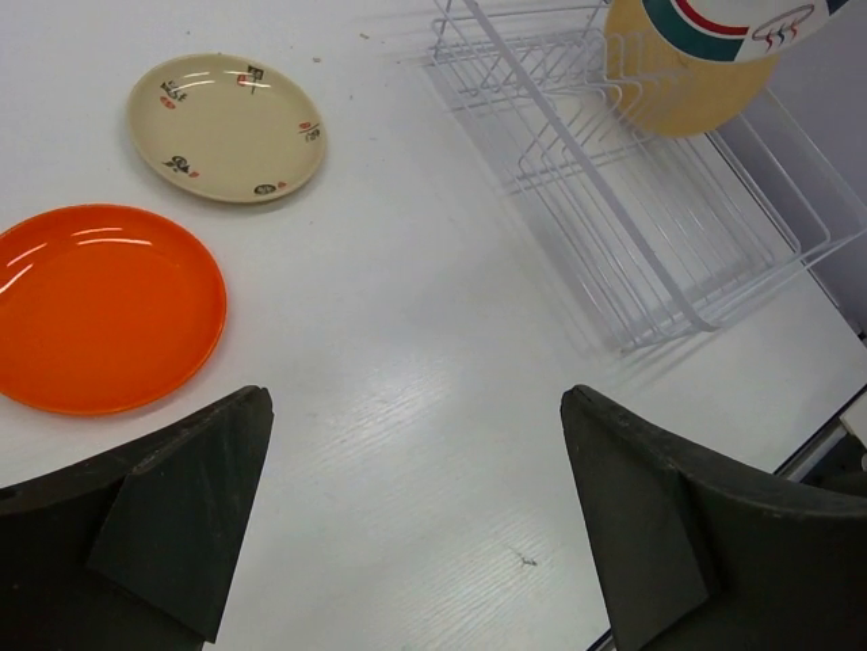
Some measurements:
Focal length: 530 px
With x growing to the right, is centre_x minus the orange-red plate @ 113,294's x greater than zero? yes
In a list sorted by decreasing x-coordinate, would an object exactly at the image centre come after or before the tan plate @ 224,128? before
